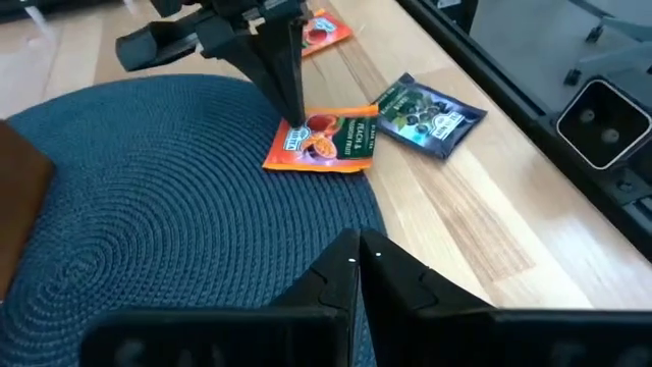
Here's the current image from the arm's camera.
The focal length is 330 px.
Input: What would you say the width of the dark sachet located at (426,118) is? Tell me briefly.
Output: Probably around 73 millimeters.
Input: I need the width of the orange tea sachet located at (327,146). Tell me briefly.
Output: It measures about 75 millimeters.
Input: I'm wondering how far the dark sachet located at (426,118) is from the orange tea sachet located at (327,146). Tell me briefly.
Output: Best guess: 78 millimeters.
